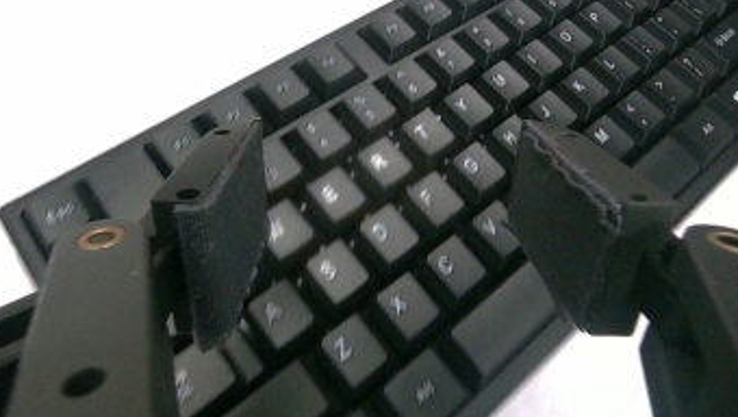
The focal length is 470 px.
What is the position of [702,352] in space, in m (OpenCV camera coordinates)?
(0.044, 0.019, 0.064)

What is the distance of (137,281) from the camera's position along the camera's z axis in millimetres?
67

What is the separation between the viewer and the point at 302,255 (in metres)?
0.13

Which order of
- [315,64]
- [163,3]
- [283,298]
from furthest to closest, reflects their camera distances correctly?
1. [163,3]
2. [315,64]
3. [283,298]

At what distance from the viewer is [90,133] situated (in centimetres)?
15.9

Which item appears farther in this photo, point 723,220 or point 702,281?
point 723,220

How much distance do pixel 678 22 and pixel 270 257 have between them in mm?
186

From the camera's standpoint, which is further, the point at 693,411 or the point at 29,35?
the point at 29,35

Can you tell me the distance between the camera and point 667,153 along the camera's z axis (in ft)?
0.54

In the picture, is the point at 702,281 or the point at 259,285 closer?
the point at 702,281

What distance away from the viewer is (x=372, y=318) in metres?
0.13

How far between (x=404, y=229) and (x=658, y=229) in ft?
0.23

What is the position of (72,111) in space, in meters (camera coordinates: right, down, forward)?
(-0.104, -0.034, 0.162)

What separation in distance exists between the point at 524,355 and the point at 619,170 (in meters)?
0.07

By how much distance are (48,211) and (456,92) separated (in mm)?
130

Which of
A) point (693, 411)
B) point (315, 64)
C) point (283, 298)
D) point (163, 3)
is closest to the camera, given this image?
point (693, 411)

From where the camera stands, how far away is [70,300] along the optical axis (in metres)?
0.06

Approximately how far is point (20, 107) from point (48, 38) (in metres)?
0.03

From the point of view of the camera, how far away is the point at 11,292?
0.13m

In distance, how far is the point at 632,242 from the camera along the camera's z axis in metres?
0.08

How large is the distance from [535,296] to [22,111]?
17.9 centimetres

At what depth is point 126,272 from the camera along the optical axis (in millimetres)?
68

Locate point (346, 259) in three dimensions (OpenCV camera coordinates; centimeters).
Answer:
(-0.6, 1.4, 13.2)
